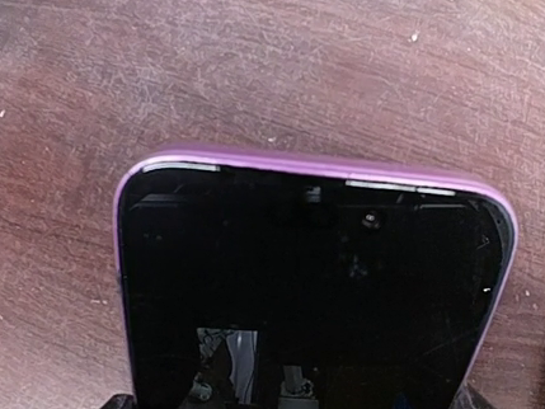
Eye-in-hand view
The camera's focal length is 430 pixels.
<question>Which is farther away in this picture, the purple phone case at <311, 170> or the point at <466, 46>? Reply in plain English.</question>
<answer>Of the purple phone case at <311, 170> and the point at <466, 46>, the one sitting further away is the point at <466, 46>.</answer>
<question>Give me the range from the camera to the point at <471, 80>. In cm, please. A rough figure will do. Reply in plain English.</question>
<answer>The photo places the point at <471, 80> at a depth of 23 centimeters.</answer>
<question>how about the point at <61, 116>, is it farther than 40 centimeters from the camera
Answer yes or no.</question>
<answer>No</answer>
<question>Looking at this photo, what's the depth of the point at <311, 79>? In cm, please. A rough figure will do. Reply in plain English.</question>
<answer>The photo places the point at <311, 79> at a depth of 22 centimeters.</answer>
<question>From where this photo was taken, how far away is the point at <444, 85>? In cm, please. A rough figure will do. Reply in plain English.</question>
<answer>The depth at the point at <444, 85> is 23 centimeters.</answer>
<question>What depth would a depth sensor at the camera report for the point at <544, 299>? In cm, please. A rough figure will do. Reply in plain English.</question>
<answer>The camera is separated from the point at <544, 299> by 18 centimeters.</answer>
